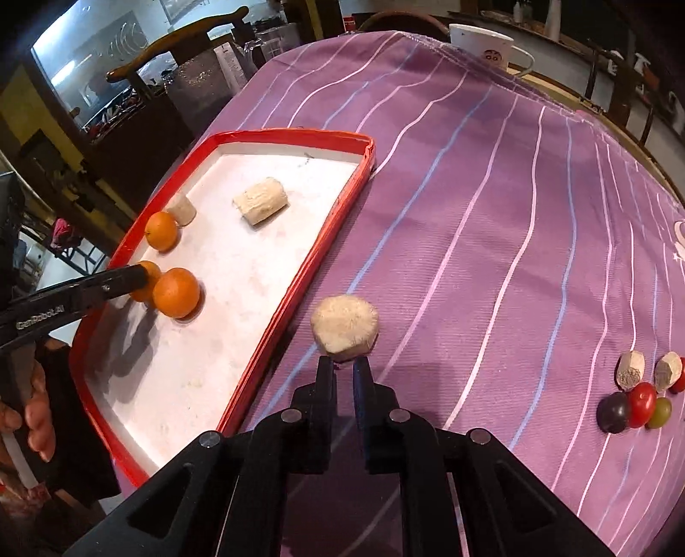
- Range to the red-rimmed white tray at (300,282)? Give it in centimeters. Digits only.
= 13.6
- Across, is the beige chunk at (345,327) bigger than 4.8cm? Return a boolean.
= False
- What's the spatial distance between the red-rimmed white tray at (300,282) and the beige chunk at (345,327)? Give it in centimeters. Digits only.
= 3.4
